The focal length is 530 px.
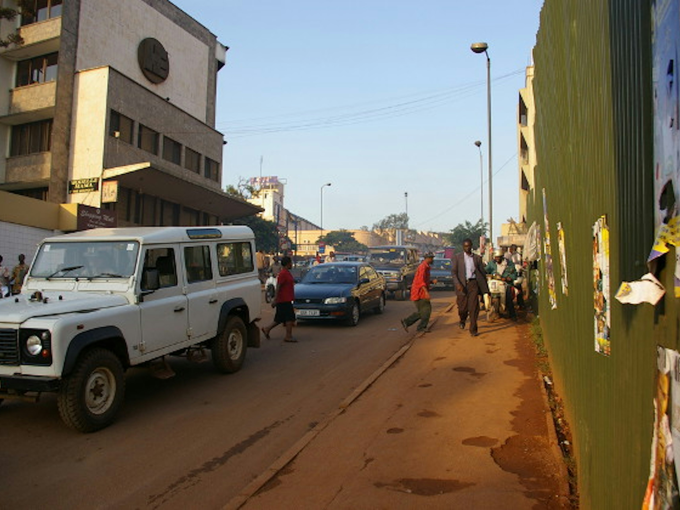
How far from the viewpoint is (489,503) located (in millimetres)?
3796

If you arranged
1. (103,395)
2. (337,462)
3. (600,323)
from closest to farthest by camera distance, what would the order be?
(600,323), (337,462), (103,395)

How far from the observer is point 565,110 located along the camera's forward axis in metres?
4.01

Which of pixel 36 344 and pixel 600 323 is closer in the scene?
pixel 600 323

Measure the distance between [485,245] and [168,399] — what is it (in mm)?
25294

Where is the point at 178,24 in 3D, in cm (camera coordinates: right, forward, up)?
(-967, 3173, 1381)

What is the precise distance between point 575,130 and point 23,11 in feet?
72.4

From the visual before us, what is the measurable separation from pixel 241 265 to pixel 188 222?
2291 cm

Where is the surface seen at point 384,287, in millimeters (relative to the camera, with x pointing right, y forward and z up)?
(1358, 16138, -980)

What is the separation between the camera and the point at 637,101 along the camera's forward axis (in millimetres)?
1859

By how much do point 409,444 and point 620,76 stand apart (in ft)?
12.6

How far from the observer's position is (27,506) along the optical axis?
394cm

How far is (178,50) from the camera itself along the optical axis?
31683 mm

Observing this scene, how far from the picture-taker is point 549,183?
20.5ft

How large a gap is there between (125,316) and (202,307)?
154 centimetres

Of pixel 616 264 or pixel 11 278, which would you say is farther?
pixel 11 278

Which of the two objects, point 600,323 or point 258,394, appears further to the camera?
point 258,394

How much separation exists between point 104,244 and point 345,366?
161 inches

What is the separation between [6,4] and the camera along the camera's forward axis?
25.4 metres

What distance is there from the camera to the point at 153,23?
1167 inches

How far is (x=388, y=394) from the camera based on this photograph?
6.70 metres

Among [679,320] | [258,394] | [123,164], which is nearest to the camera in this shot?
[679,320]

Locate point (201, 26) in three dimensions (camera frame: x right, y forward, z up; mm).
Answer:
(-8868, 33808, 14567)
